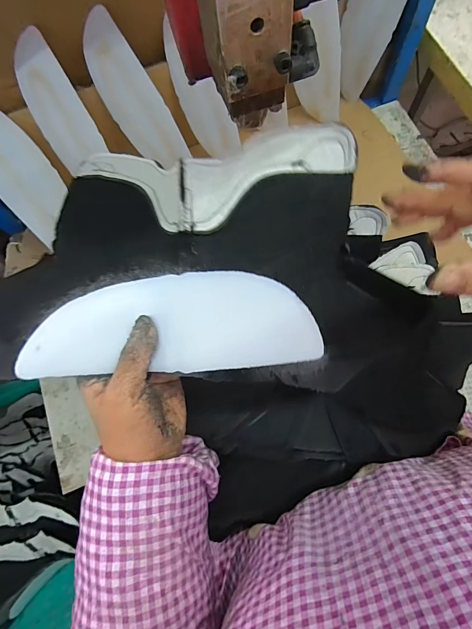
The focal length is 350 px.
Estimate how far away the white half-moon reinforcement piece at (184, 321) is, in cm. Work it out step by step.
Edge pixels: (17, 356), (321, 335)
Real span ≈ 22.1 cm
Apparent span = √((321 - 17)² + (356 - 335)²) = 305 px
Distance = focal length × real span / apparent span = 350 × 22.1 / 305 = 25.4 cm
